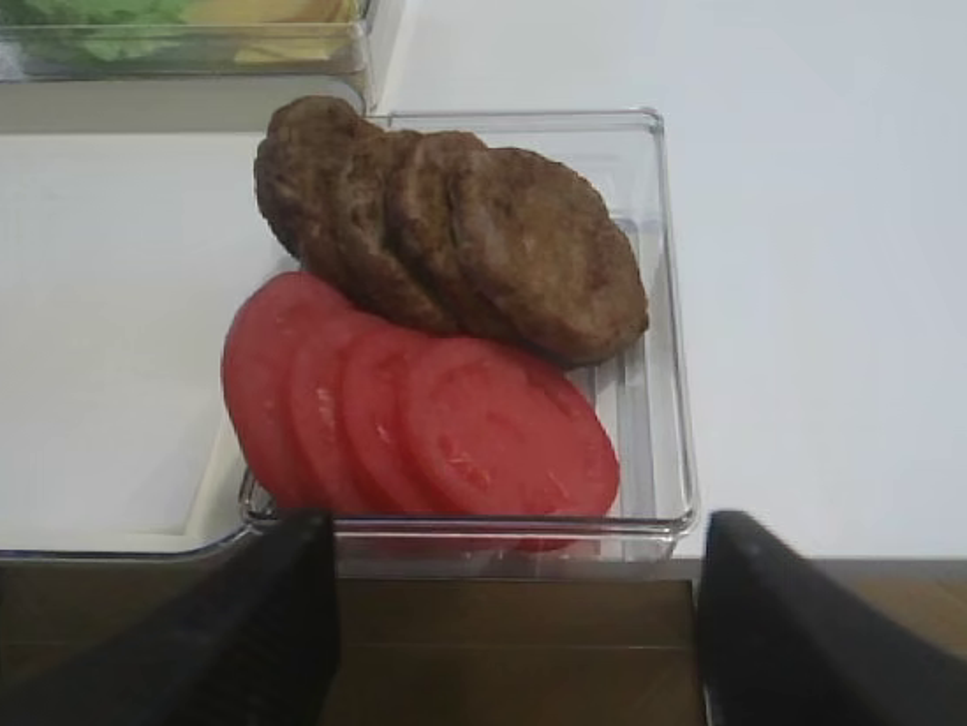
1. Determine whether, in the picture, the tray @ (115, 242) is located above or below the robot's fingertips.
Above
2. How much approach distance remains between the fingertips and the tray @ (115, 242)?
0.283 m
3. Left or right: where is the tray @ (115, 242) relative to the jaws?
Left
